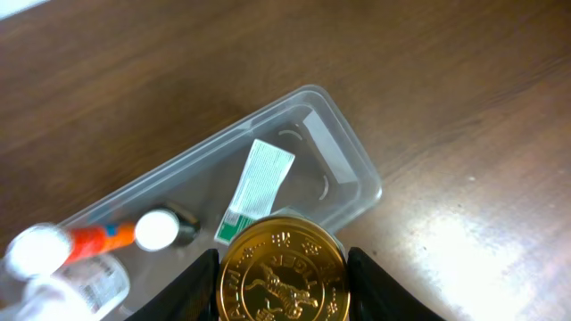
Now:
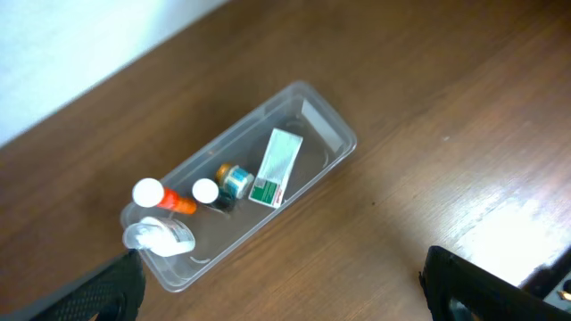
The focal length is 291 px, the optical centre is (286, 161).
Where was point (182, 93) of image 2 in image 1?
[132, 61]
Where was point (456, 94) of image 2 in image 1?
[492, 122]
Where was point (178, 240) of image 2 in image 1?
[97, 306]
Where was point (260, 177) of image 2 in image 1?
[232, 210]
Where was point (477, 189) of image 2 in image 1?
[496, 246]
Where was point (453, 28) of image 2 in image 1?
[502, 36]
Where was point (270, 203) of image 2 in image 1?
hidden
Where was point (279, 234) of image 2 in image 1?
hidden
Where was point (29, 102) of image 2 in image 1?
out of view
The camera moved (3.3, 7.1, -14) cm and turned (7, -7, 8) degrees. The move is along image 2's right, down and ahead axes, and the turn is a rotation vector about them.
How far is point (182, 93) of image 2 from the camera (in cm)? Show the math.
Same point in image 1: (132, 61)
Lens distortion: small
Without the rotation = (132, 61) rotated by (-7, 7, -8) degrees = (170, 122)
Shift in y = 122 − 93 = 29 px
Pixels from centre = 122 − 161 = -39 px
Depth = (focal length × move down − pixels from centre × move ahead) / shift = (291 × 7.1 − (-39) × (-14)) / 29 = (2066.1 − 546) / 29 = 1520.1 / 29 = 52.4 cm
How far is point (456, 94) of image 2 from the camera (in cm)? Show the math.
Same point in image 1: (492, 122)
Lens distortion: small
Without the rotation = (492, 122) rotated by (-7, 7, -8) degrees = (541, 122)
Shift in x = 541 − 456 = 85 px
Pixels from centre = 541 − 286 = 255 px
Depth = (focal length × move right − pixels from centre × move ahead) / shift = (291 × 3.3 − 255 × (-14)) / 85 = (960.3 − (-3570)) / 85 = 4530.3 / 85 = 53.3 cm
